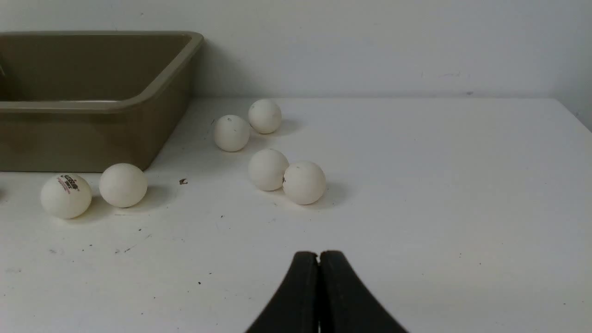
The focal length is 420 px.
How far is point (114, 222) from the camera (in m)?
0.371
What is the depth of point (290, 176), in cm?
36.8
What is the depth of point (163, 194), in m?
0.402
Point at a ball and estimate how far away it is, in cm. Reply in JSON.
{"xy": [66, 195], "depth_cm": 35.3}
